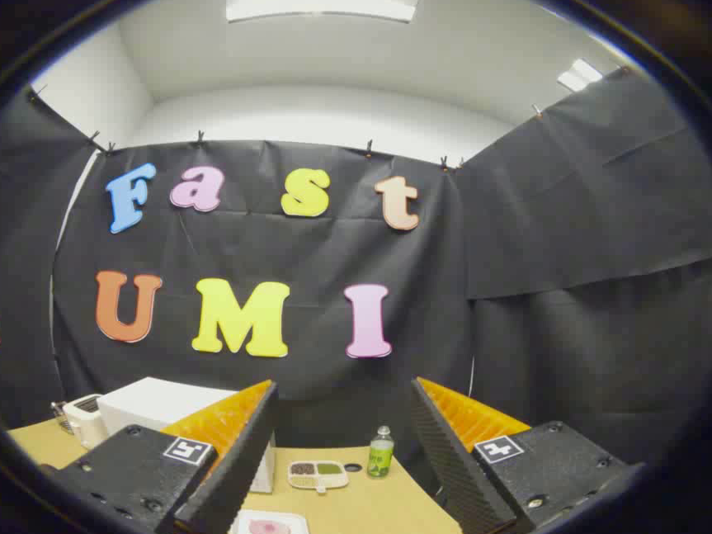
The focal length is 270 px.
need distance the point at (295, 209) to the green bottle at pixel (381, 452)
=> roughly 38.8 in
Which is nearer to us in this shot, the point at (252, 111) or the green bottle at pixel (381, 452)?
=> the green bottle at pixel (381, 452)
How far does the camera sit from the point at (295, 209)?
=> roughly 39.3 in
